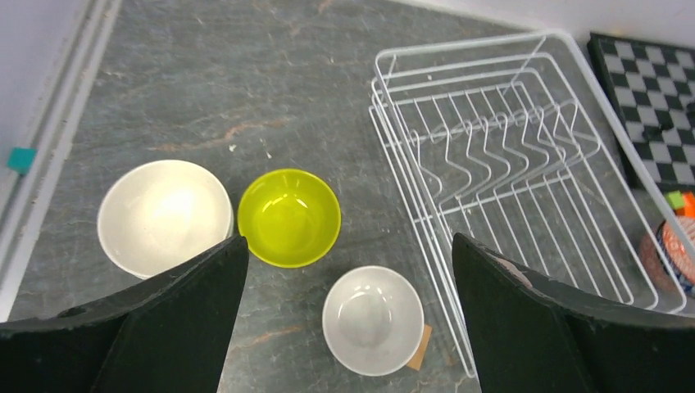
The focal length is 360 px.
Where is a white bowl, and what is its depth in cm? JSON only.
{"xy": [372, 306], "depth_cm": 42.3}
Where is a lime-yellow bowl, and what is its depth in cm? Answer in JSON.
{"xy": [288, 220], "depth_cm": 43.2}
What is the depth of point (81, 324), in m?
0.060
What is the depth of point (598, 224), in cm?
53.8
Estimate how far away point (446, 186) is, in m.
0.504
